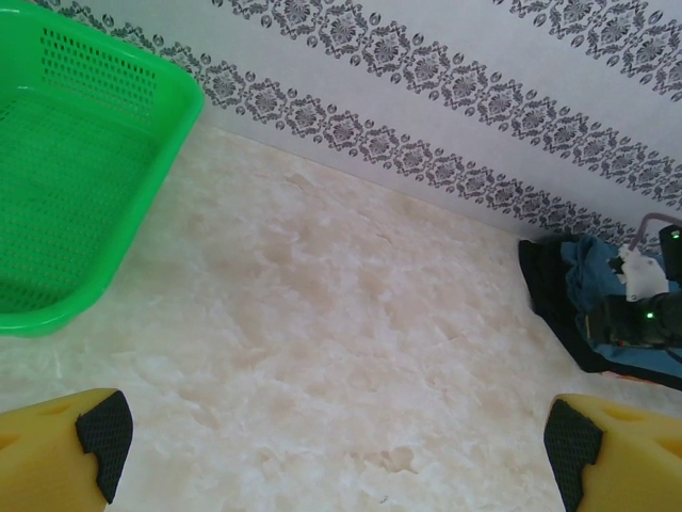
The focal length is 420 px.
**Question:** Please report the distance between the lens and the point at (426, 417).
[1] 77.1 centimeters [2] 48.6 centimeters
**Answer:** [2]

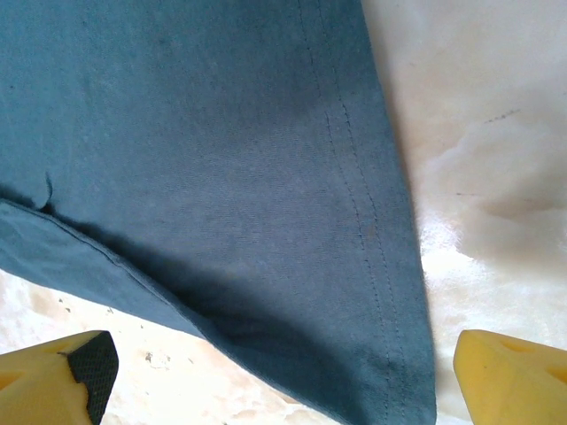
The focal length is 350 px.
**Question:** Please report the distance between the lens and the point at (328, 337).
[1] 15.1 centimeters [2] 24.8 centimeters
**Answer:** [1]

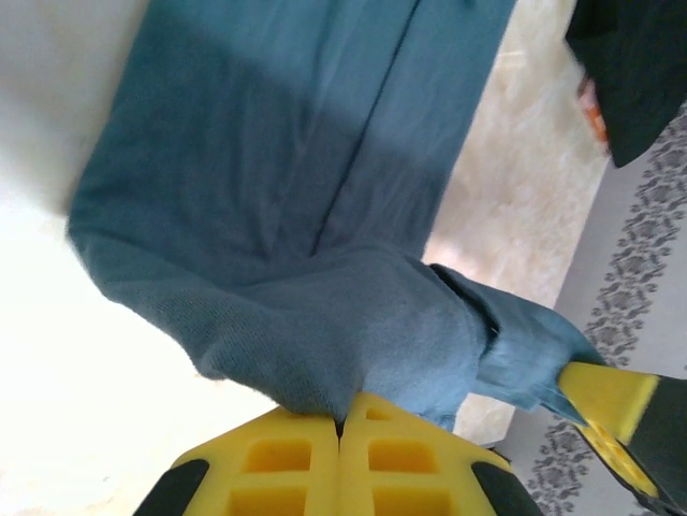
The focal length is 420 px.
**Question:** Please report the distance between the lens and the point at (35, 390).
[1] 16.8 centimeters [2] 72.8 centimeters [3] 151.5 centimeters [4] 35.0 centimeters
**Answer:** [1]

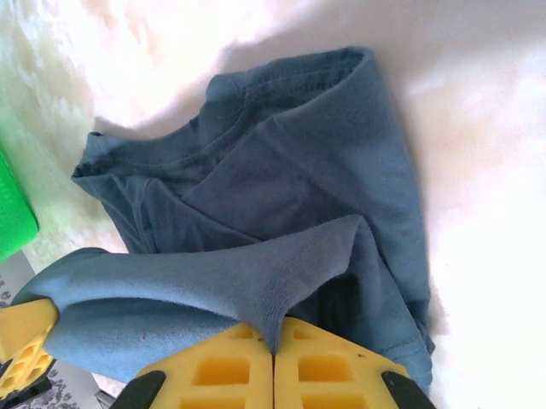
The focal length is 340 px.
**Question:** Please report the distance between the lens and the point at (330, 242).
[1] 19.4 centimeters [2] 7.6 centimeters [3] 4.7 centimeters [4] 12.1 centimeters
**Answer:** [4]

